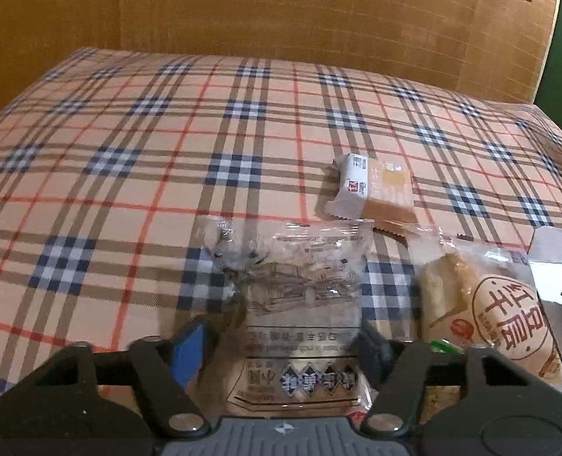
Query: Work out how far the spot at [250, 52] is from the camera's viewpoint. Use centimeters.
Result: 58.5
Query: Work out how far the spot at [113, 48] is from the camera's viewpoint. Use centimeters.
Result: 52.2
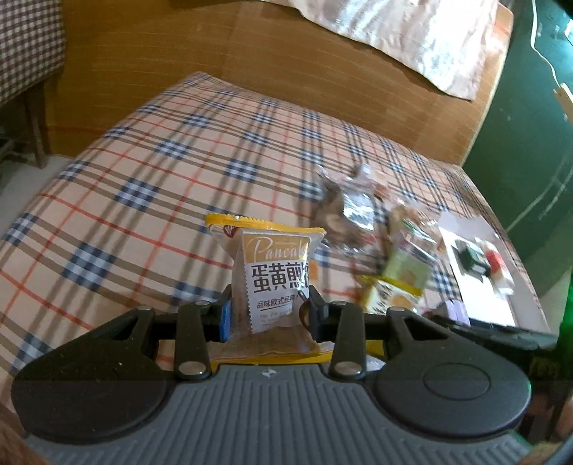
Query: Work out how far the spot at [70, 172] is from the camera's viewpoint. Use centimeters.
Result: 23.6
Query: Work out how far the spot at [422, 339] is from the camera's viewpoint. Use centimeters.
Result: 7.5
